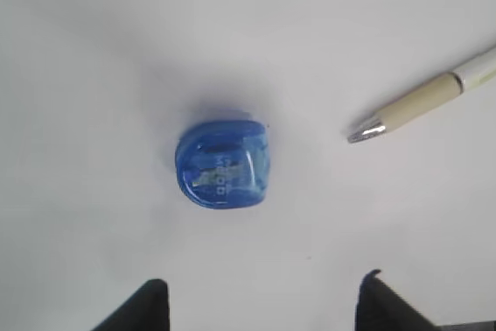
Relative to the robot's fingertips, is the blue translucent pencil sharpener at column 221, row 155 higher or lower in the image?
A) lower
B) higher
B
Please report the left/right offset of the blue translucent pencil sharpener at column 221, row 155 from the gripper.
1.6 cm left.
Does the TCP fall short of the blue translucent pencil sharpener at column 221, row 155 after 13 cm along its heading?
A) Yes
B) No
B
